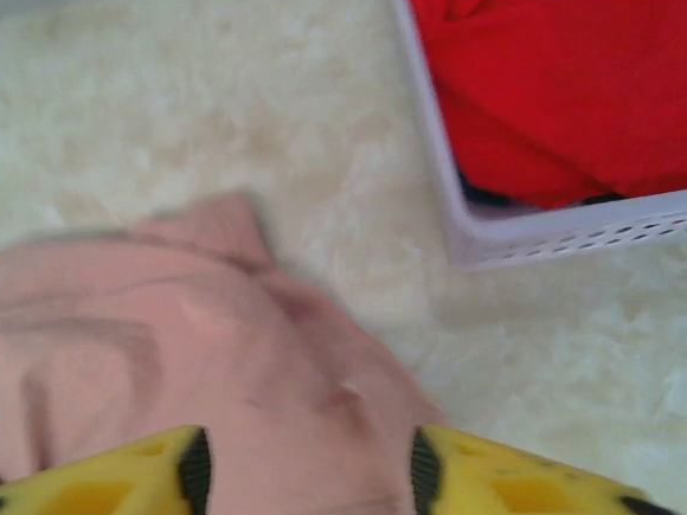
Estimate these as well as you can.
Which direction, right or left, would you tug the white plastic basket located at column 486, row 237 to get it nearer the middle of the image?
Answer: Left.
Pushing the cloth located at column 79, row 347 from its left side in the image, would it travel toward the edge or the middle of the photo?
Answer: The middle.
